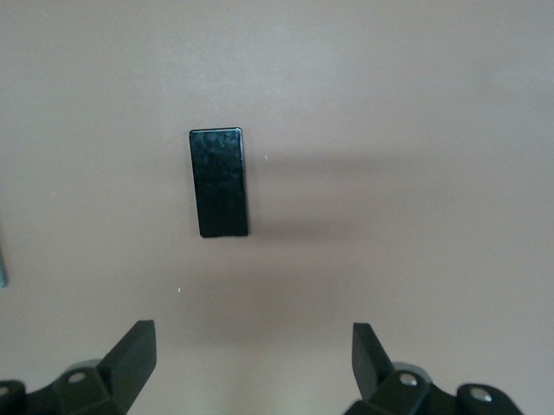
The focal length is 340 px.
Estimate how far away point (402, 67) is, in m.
0.441
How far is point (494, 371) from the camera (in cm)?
57.4
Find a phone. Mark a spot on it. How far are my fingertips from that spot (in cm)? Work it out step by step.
Where the fingertips would meet: pixel (257, 330), depth ≈ 16.4 cm
Phone: pixel (216, 149), depth ≈ 45.8 cm
Forward = object depth - fingertip depth = 45.8 - 16.4 = 29.4 cm
Right of the fingertips ≈ -7.4 cm
Down from the fingertips ≈ -14.2 cm
Total distance = √(forward² + right² + down²) = √(29.4² + (-7.4)² + (-14.2)²) = 33.5 cm
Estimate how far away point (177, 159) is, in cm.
46.9
